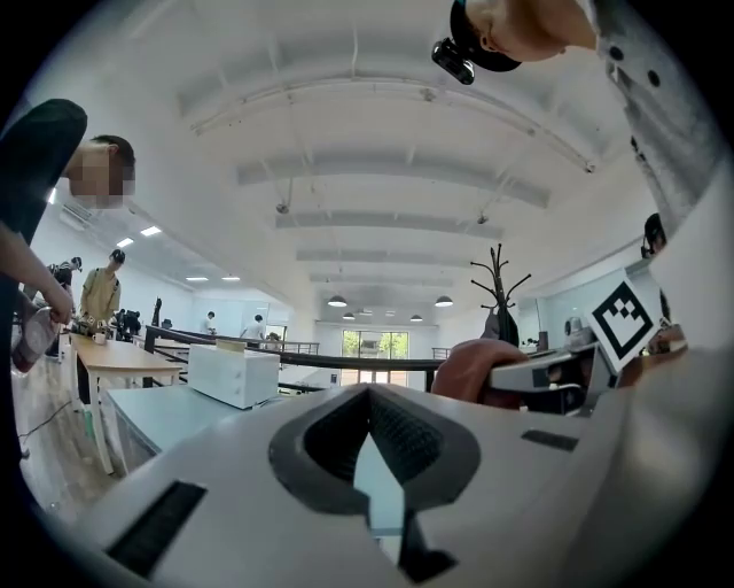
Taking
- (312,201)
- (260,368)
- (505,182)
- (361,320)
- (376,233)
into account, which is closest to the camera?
(260,368)

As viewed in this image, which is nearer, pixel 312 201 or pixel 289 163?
pixel 289 163

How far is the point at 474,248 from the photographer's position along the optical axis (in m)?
4.38

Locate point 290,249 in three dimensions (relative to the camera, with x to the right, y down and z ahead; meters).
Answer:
(-2.269, -1.396, 4.889)

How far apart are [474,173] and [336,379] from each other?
24.194 ft

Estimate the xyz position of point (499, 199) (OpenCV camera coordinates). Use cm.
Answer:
(273.7, -198.9, 276.0)

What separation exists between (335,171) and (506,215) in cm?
379.8

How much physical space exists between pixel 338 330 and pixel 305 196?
4857 millimetres

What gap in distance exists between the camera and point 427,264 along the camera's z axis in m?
5.03

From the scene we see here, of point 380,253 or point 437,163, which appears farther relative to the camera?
point 380,253

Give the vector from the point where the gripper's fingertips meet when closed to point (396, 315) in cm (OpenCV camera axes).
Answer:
(116.6, 69.6, 652.6)

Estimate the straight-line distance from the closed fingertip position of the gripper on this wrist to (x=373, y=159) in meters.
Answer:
3.27

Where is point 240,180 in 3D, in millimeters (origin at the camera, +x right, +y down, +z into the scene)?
(-2345, -2152, 2455)

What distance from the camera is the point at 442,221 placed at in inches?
146.97

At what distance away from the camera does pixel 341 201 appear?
339.6 cm

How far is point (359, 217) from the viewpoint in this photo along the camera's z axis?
12.661 ft

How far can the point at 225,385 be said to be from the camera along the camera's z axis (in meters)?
0.66

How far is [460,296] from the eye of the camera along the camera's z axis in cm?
595.2

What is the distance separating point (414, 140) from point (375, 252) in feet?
10.61

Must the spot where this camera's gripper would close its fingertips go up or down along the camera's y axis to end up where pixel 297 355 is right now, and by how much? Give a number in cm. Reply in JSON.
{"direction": "down", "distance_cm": 37.6}

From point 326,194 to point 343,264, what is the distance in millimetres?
2506

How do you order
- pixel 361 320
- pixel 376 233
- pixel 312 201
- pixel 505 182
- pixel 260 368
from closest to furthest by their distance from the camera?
1. pixel 260 368
2. pixel 505 182
3. pixel 312 201
4. pixel 376 233
5. pixel 361 320

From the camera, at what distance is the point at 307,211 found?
3687 millimetres

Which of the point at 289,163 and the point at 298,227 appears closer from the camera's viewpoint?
the point at 289,163

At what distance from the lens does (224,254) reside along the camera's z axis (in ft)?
8.65

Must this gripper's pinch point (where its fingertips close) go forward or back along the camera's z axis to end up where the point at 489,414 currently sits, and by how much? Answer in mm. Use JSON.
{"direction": "back", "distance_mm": 56}

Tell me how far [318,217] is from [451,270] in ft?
14.15
